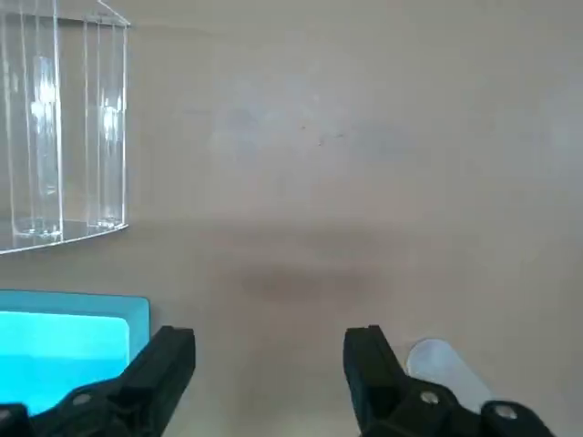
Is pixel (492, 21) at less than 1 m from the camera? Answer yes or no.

yes

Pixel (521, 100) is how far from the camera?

0.553 m

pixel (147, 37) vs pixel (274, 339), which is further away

pixel (274, 339)

